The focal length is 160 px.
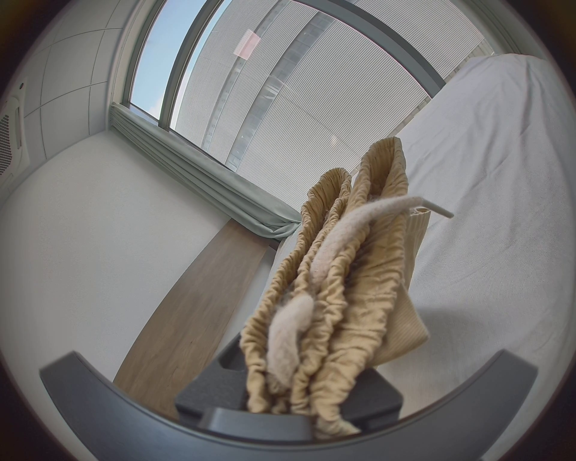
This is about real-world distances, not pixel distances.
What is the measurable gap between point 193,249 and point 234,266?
31.5 centimetres

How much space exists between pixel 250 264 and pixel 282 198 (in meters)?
0.562

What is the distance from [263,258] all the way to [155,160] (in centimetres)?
134.3

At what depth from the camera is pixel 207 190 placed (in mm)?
1126

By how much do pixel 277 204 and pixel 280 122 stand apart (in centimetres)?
58.5

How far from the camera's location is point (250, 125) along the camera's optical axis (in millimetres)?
963

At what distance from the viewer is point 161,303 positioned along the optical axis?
65.9 centimetres

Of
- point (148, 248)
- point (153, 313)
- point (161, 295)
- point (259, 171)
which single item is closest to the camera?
point (153, 313)

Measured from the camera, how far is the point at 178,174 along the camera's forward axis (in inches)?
43.70

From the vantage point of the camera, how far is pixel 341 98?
73.5 cm

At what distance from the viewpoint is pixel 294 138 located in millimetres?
951

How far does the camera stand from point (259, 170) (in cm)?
113.9

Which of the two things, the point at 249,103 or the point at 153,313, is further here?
the point at 249,103

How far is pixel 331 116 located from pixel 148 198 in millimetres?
1459

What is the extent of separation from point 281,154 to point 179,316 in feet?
3.923

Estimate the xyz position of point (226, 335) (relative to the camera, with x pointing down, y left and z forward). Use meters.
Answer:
(0.603, 0.351, 0.749)

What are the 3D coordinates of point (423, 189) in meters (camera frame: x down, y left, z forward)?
(-0.111, -0.367, 0.328)

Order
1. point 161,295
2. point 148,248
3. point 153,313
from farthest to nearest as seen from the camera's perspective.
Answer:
1. point 148,248
2. point 161,295
3. point 153,313

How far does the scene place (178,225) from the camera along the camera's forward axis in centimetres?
100.9

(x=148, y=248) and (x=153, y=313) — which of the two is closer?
(x=153, y=313)

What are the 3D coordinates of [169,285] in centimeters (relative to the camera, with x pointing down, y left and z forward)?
(32.7, 70.0, 75.8)

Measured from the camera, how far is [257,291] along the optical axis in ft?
3.351

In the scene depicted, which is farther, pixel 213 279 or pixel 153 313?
pixel 213 279
